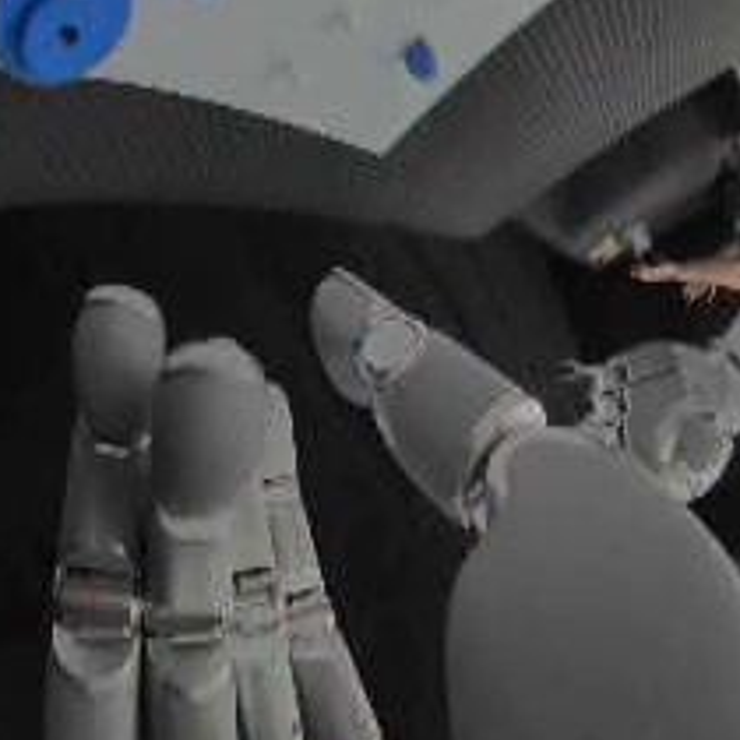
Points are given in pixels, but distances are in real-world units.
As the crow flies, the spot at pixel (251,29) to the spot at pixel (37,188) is 144 mm.
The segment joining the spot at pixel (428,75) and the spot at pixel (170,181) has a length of 188 mm.
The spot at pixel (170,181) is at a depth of 320 mm.
